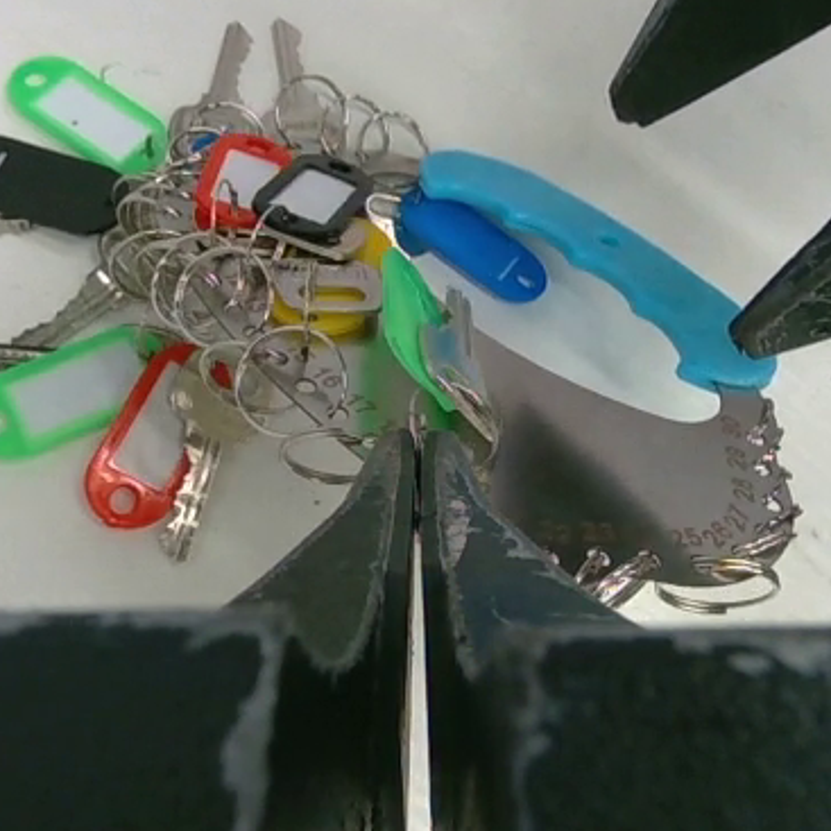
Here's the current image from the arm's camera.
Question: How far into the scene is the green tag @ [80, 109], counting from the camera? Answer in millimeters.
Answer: 243 millimeters.

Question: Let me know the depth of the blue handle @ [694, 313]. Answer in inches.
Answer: 8.3 inches.

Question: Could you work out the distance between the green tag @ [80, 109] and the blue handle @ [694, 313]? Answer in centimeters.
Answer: 17.3 centimeters.

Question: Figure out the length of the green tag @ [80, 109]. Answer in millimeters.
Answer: 48 millimeters.

